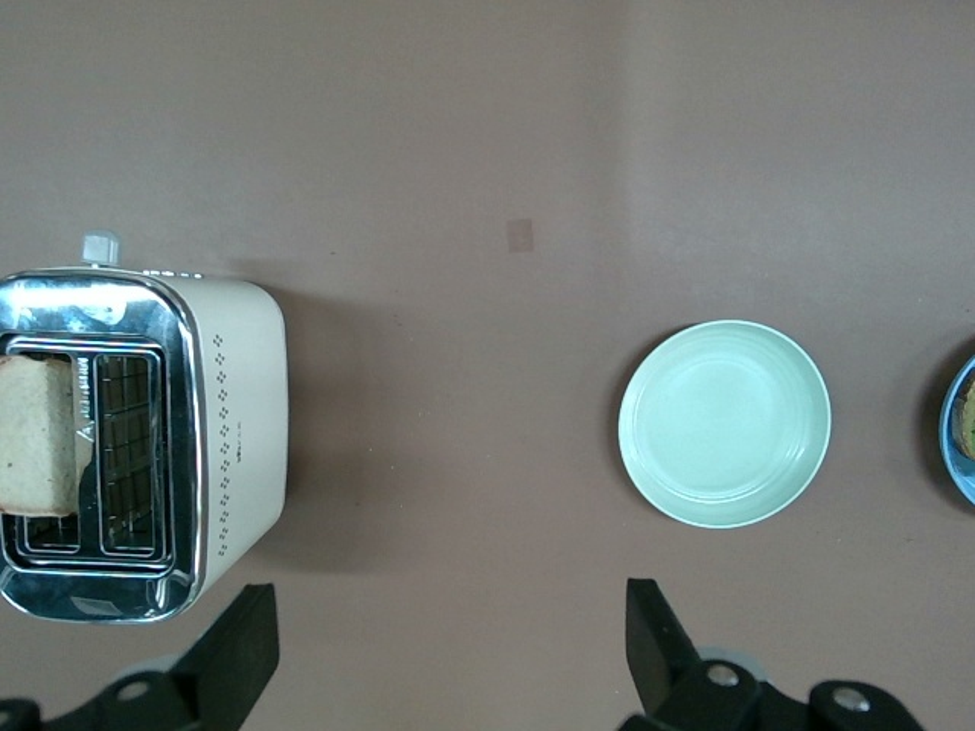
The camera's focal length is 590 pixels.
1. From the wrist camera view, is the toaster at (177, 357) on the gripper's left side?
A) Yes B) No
A)
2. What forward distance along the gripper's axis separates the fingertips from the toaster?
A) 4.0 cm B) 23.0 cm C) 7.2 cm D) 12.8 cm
B)
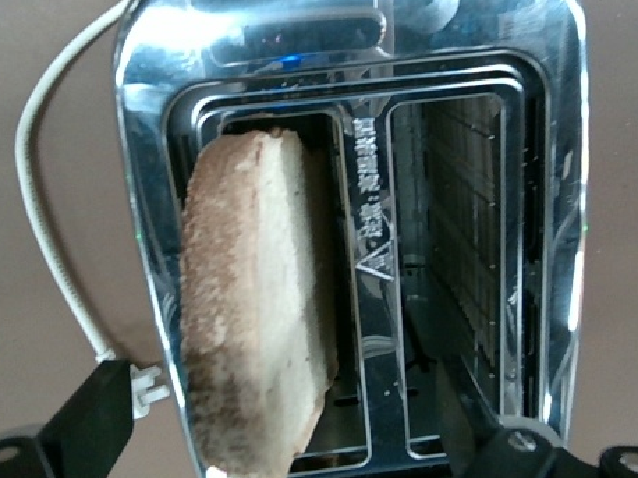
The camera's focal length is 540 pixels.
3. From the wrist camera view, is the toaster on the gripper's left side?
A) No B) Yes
A)
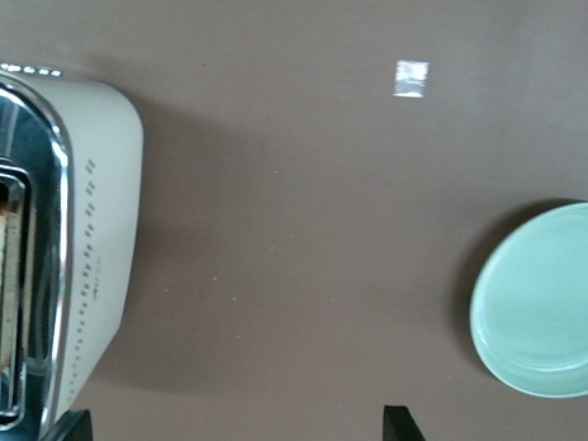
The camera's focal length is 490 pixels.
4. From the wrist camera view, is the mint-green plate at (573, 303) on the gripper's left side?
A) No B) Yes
A)
